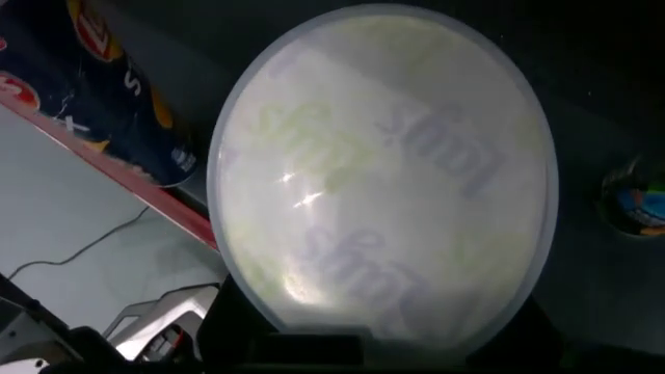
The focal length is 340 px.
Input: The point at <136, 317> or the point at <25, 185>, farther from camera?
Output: The point at <25, 185>.
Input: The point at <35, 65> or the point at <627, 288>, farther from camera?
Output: The point at <627, 288>.
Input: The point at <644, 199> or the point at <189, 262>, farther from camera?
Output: The point at <189, 262>.
